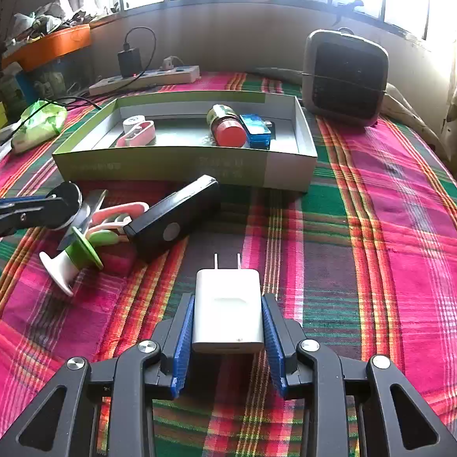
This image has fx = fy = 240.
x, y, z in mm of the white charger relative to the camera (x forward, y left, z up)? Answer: (106, -1, -32)
